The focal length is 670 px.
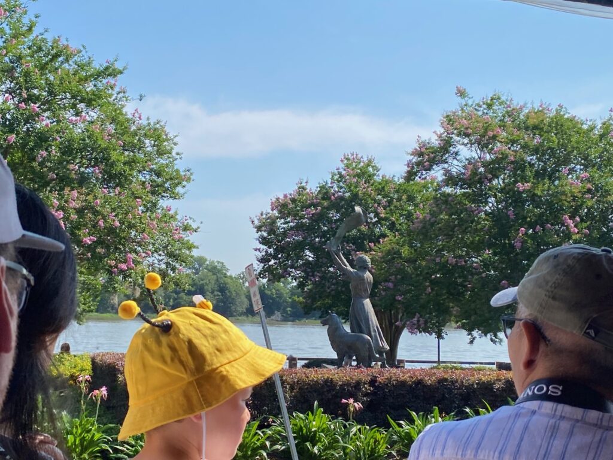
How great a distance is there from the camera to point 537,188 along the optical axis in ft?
55.0

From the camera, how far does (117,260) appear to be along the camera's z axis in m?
15.6

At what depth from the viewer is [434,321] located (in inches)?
870

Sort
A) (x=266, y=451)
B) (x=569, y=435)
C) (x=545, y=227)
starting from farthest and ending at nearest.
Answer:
1. (x=545, y=227)
2. (x=266, y=451)
3. (x=569, y=435)

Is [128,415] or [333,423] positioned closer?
[128,415]

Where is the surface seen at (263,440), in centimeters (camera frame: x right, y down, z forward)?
(-42, 201, 643)

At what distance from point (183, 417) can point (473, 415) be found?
20.7 ft

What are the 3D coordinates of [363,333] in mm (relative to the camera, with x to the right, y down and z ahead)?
(1089, 1988, 12938)

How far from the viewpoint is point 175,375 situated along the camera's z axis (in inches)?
77.4

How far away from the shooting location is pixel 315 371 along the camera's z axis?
29.6ft

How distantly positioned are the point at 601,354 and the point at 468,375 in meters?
7.66

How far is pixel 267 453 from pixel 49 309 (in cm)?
586

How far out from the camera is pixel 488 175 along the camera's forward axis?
694 inches

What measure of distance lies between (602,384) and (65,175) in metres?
13.8

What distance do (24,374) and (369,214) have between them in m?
26.0

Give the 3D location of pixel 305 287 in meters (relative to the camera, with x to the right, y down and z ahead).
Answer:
(-0.04, 2.25, 26.45)

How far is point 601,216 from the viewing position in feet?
54.0

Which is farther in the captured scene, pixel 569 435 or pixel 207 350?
pixel 207 350

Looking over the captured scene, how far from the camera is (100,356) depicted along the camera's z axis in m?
12.4

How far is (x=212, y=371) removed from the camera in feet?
6.55

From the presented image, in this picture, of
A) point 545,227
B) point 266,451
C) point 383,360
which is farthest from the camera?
point 545,227

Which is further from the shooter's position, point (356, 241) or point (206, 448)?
point (356, 241)

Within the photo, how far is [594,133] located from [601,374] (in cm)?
1720
